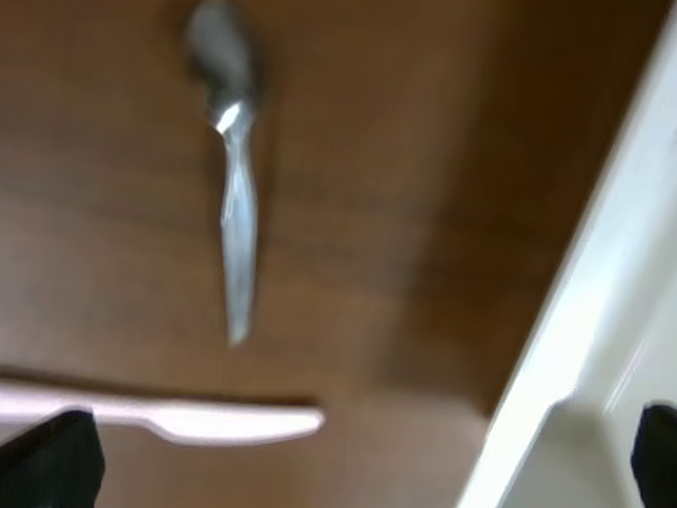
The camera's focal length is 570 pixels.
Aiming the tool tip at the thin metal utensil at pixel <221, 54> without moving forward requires 52 millimeters to the left and 42 millimeters up.
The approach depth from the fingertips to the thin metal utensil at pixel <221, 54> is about 135 millimeters.
